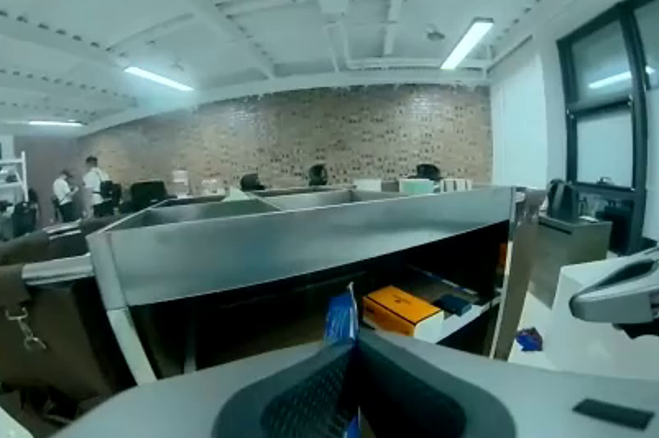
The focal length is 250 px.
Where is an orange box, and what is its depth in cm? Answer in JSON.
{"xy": [390, 310], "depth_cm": 47.2}
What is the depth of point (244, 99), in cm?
344.7
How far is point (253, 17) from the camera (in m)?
2.122
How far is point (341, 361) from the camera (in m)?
0.093
